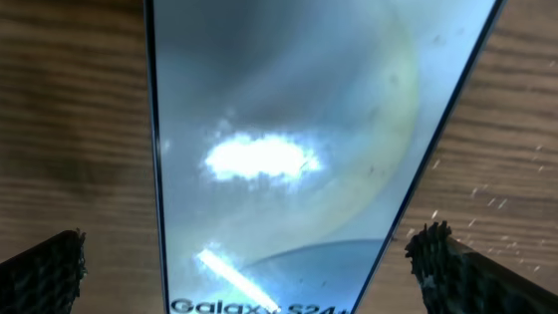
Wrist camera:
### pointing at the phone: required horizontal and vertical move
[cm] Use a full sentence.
The horizontal and vertical correction to target the phone is 1.8 centimetres right and 5.7 centimetres up.

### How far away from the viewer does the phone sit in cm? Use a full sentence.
The range from the camera to the phone is 7.5 centimetres.

